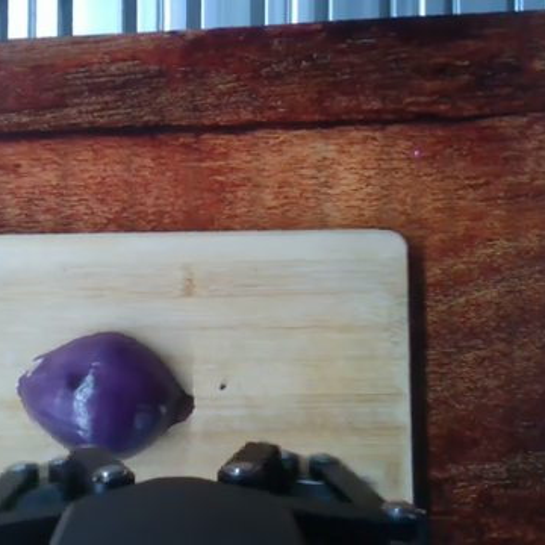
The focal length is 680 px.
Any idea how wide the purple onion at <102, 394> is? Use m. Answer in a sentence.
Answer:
The purple onion at <102, 394> measures 0.073m across.
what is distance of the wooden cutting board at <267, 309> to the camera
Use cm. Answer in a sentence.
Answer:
From the lens, the wooden cutting board at <267, 309> is about 40.6cm away.
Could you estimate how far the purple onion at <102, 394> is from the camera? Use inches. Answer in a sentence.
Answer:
The distance between the lens and the purple onion at <102, 394> is 14.7in.
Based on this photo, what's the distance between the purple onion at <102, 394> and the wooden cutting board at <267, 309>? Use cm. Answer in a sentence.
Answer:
The distance of the purple onion at <102, 394> from the wooden cutting board at <267, 309> is about 10.9cm.
